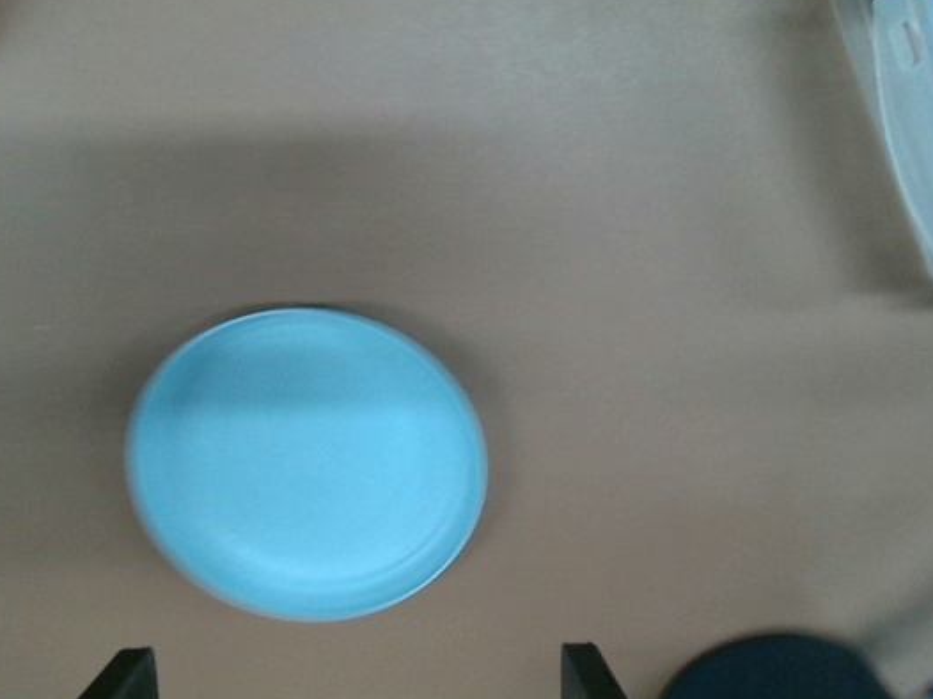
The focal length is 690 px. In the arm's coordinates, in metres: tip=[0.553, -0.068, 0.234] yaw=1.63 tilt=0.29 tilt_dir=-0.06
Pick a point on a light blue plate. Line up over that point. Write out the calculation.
Light blue plate: at (305, 453)
Where the gripper would land: (396, 346)
Error right in the picture ≈ -0.055 m
Error up in the picture ≈ -0.068 m
Picture right, in the arm's axes = (cos(yaw), sin(yaw)) = (cos(1.63), sin(1.63)) = (-0.059, 0.998)
Picture up, in the arm's axes = (-sin(yaw), cos(yaw)) = (-0.998, -0.059)
Move = error right × picture right + error up × picture up = -0.055 × (-0.059, 0.998) + (-0.068) × (-0.998, -0.059) = (0.071, -0.051) m
New position = tip + move = (0.553, -0.068) + (0.071, -0.051) = (0.624, -0.119) m
Distance to move = √(0.071² + (-0.051)²) = 0.087 m
Lined up before the move (within 0.02 m)? 0.087 ≥ 0.02, so no
